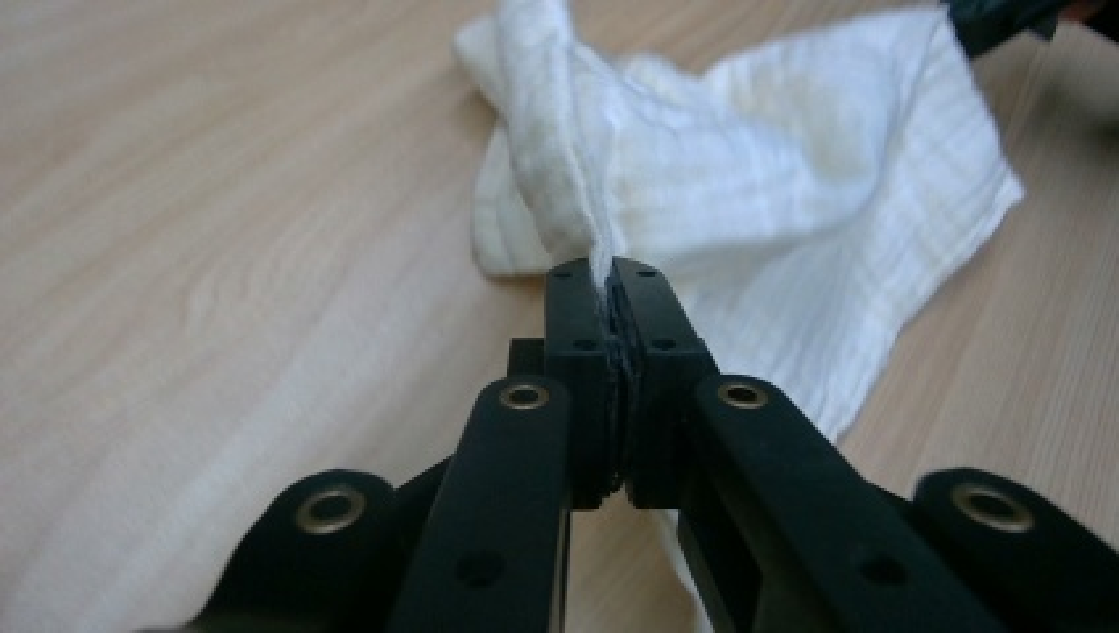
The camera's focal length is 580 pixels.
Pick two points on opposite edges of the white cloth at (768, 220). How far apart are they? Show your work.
Actual size ≈ 19.6 cm
Endpoints: (475, 214), (995, 225)
Apparent size = √((995 − 475)² + (225 − 214)²) = 520 px
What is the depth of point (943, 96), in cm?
21.5
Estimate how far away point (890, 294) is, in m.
0.20
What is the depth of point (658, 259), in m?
0.17
